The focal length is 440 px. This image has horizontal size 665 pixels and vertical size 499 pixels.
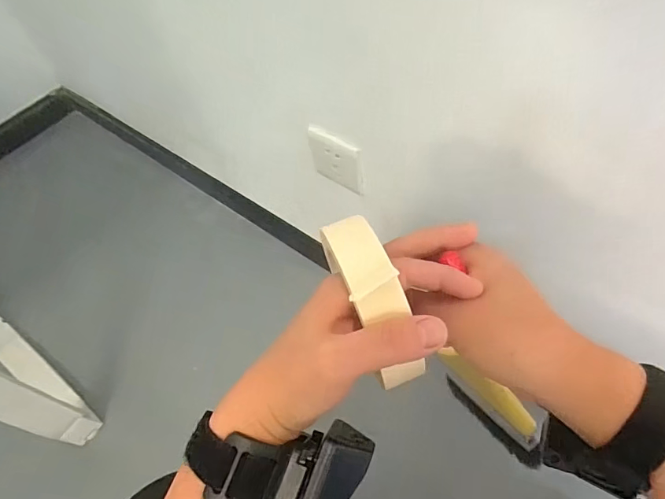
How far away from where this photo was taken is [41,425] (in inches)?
28.35

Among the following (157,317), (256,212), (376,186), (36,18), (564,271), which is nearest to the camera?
(564,271)

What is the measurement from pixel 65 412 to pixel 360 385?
1.533 feet

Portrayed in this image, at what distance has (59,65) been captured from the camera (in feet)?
4.25

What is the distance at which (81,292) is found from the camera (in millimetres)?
1113

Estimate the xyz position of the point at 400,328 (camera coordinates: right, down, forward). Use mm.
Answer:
(34, 38, 213)

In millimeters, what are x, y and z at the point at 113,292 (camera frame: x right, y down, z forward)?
(-539, 106, 1147)

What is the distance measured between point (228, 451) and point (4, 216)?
1.11 meters

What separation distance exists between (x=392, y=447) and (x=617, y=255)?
1.447 feet

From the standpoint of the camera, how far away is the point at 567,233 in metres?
0.50

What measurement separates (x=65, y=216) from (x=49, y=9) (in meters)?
0.59

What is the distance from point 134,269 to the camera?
103.0 centimetres

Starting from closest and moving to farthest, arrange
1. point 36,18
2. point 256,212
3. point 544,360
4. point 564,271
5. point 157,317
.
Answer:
1. point 544,360
2. point 564,271
3. point 157,317
4. point 256,212
5. point 36,18

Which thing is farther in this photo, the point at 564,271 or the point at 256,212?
the point at 256,212

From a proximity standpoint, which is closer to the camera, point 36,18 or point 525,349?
point 525,349

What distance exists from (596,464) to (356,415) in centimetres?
50.0

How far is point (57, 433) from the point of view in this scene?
746 millimetres

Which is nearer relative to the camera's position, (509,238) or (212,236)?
(509,238)

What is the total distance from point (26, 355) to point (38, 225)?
1.213ft

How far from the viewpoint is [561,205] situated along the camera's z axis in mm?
494

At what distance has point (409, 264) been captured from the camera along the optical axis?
24.3 cm

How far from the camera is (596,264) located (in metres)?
0.51

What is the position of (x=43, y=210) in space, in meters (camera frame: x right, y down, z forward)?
(-0.688, -0.094, 1.121)
